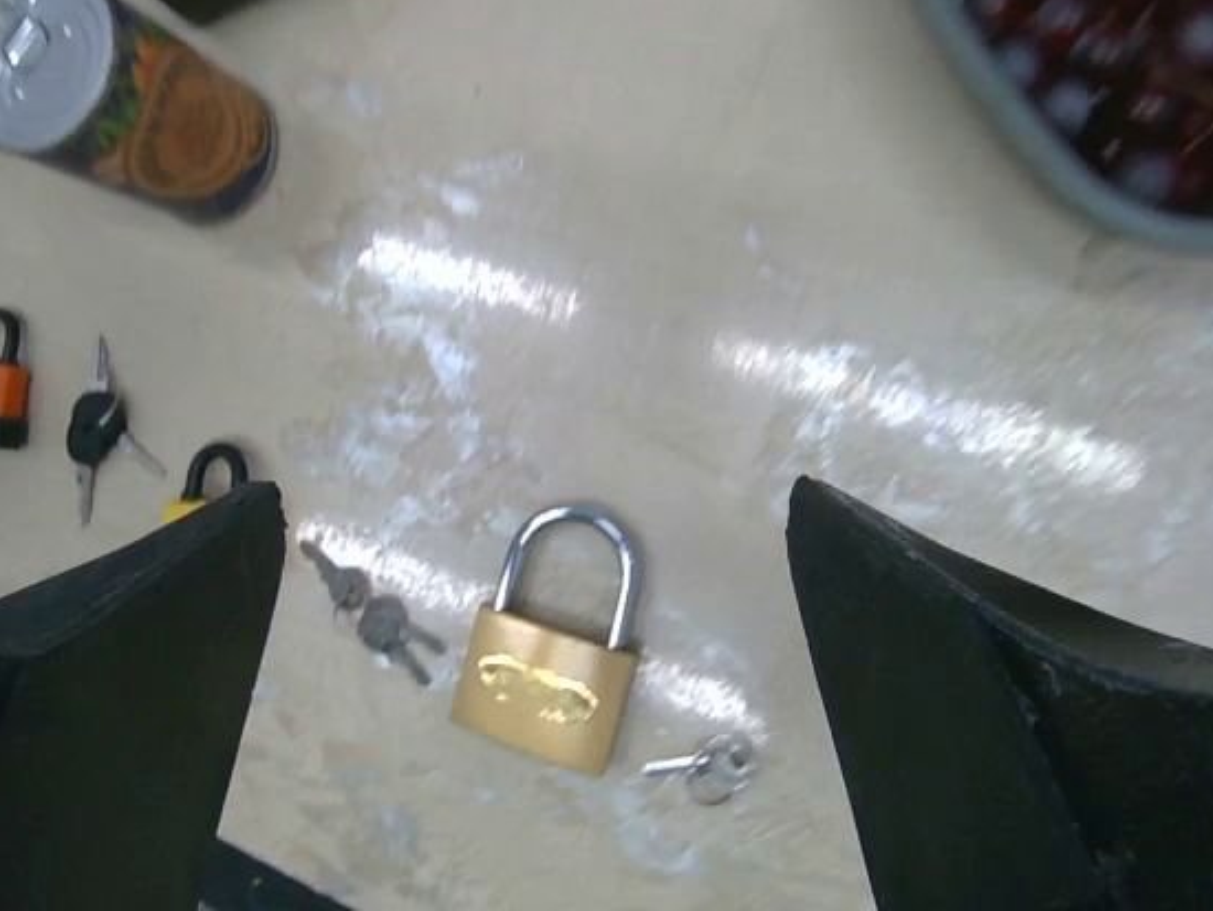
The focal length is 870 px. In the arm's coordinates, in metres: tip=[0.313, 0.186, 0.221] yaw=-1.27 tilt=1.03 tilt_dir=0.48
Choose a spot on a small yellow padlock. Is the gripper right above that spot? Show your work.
Small yellow padlock: at (221, 453)
Where the gripper would land: (684, 503)
Offset right in the image ~ -0.207 m
Offset up in the image ~ 0.022 m
Image right, in the arm's axes = (cos(yaw), sin(yaw)) = (cos(-1.27), sin(-1.27)) = (0.296, -0.955)
Image up, in the arm's axes = (-sin(yaw), cos(yaw)) = (0.955, 0.296)
Move = offset right * image right + offset up * image up = -0.207 * (0.296, -0.955) + 0.022 * (0.955, 0.296) = (-0.040, 0.204) m
New position = tip + move = (0.313, 0.186) + (-0.040, 0.204) = (0.273, 0.390) m
Length of the move = sqrt((-0.040)**2 + 0.204**2) = 0.208 m
Lined up (within 0.02 m)? 0.208 >= 0.02, so no
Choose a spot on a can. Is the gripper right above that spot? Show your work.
Can: at (78, 84)
Where the gripper would land: (684, 503)
Offset right in the image ~ -0.201 m
Offset up in the image ~ 0.150 m
Image right, in the arm's axes = (cos(yaw), sin(yaw)) = (cos(-1.27), sin(-1.27)) = (0.296, -0.955)
Image up, in the arm's axes = (-sin(yaw), cos(yaw)) = (0.955, 0.296)
Move = offset right * image right + offset up * image up = -0.201 * (0.296, -0.955) + 0.150 * (0.955, 0.296) = (0.084, 0.236) m
New position = tip + move = (0.313, 0.186) + (0.084, 0.236) = (0.397, 0.422) m
Length of the move = sqrt(0.084**2 + 0.236**2) = 0.251 m
Lined up (within 0.02 m)? 0.251 >= 0.02, so no
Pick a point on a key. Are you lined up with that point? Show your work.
Key: at (349, 585)
Where the gripper would land: (684, 503)
Offset right in the image ~ -0.147 m
Offset up in the image ~ -0.036 m
Image right, in the arm's axes = (cos(yaw), sin(yaw)) = (cos(-1.27), sin(-1.27)) = (0.296, -0.955)
Image up, in the arm's axes = (-sin(yaw), cos(yaw)) = (0.955, 0.296)
Move = offset right * image right + offset up * image up = -0.147 * (0.296, -0.955) + (-0.036) * (0.955, 0.296) = (-0.078, 0.130) m
New position = tip + move = (0.313, 0.186) + (-0.078, 0.130) = (0.235, 0.316) m
Length of the move = sqrt((-0.078)**2 + 0.130**2) = 0.152 m
Lined up (within 0.02 m)? 0.152 >= 0.02, so no
